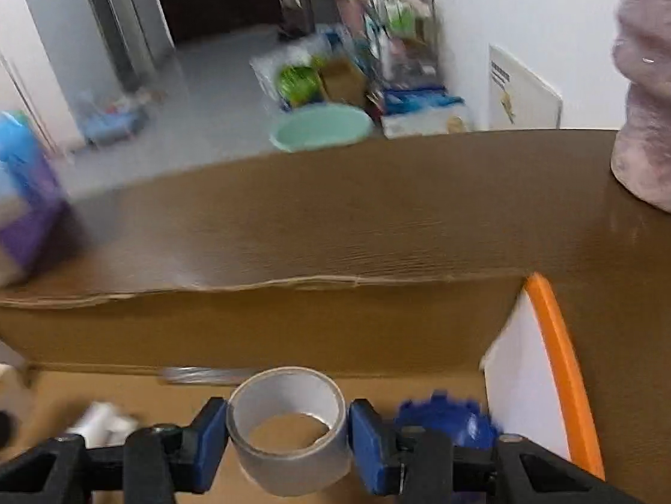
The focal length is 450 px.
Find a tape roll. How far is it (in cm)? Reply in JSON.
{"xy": [292, 389], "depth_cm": 15.6}
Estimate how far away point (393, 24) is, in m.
1.429
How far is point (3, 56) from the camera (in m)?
1.917
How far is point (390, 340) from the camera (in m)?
0.204
